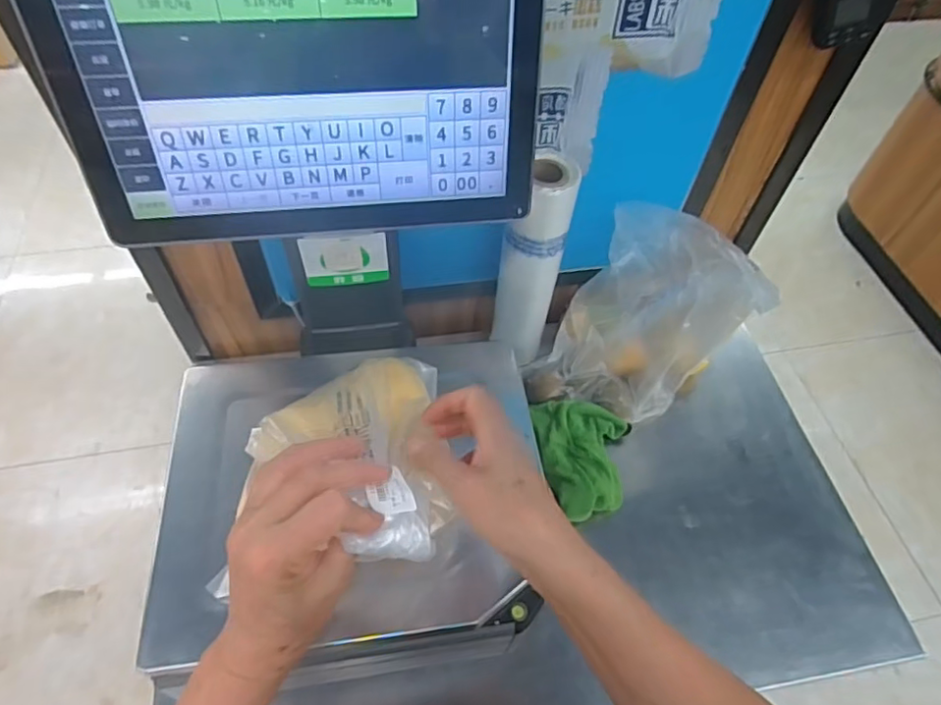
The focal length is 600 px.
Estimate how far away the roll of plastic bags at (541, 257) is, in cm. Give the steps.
Edges: (555, 151), (507, 345)
Actual size ≈ 24.0 cm
Size in pixels = √((555 - 507)² + (345 - 151)²) = 200 px
Depth = focal length · actual size / size in pixels = 600 · 24.0 / 200 = 72.0 cm
